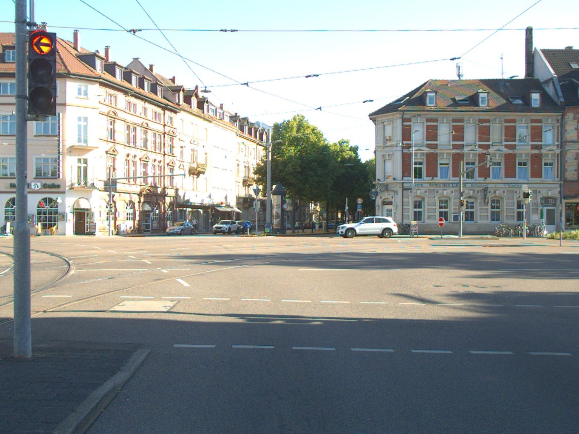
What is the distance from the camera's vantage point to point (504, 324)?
8.91m

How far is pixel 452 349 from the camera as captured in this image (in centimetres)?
721

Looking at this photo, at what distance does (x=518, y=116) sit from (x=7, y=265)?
5201 cm

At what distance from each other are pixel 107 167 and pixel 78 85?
8.00 meters

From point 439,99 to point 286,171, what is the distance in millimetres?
17953

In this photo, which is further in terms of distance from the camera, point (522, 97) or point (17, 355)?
point (522, 97)

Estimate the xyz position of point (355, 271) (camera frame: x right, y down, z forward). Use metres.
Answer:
(1.77, 1.39, 16.28)

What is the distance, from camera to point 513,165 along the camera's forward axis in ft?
192

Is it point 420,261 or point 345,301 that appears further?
point 420,261

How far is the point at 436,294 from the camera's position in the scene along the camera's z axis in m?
12.0

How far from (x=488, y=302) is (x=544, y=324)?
2.08 metres

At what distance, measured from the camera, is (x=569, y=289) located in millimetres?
13198

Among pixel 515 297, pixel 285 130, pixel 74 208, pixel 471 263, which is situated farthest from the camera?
pixel 285 130

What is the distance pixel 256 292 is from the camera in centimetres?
1156

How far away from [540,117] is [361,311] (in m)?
55.2

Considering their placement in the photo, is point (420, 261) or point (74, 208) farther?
point (74, 208)

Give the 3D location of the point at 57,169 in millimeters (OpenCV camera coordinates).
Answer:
(-21662, -4231, 56546)

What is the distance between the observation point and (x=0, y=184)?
185 feet

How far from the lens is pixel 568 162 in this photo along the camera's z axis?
58876mm

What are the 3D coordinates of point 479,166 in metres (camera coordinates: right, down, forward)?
(18.11, -4.61, 58.57)

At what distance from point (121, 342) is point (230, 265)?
10440 mm

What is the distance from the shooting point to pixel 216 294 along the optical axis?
1111cm

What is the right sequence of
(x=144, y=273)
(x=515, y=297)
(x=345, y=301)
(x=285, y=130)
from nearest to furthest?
1. (x=345, y=301)
2. (x=515, y=297)
3. (x=144, y=273)
4. (x=285, y=130)
